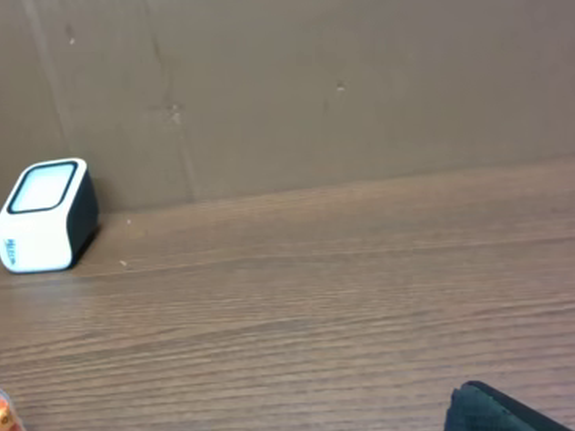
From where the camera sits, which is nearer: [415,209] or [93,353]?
[93,353]

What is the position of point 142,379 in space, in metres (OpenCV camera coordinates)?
(-0.107, 0.122, 0.367)

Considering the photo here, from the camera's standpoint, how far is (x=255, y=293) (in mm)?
450

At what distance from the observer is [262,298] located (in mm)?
444

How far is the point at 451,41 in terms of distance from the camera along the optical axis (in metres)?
0.566

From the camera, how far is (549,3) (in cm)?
54.9

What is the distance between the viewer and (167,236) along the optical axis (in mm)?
570

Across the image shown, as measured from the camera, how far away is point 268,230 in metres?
0.555

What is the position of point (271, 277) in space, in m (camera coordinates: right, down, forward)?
(-0.016, 0.057, 0.470)

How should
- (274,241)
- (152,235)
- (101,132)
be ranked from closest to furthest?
(274,241), (152,235), (101,132)

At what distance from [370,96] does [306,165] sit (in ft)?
0.356

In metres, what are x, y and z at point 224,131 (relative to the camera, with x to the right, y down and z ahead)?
(-0.077, -0.102, 0.616)

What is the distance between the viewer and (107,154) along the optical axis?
0.634 m

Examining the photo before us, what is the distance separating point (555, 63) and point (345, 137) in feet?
0.726

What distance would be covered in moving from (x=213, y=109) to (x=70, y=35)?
189 millimetres

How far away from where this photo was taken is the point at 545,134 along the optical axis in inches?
23.99

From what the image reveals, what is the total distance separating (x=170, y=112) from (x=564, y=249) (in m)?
0.424

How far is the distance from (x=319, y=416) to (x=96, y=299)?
0.832 ft

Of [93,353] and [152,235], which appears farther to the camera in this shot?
[152,235]

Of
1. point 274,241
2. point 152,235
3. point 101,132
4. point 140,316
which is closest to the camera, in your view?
point 140,316

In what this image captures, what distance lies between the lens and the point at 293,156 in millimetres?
629

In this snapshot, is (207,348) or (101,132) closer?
(207,348)

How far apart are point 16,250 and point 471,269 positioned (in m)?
0.450
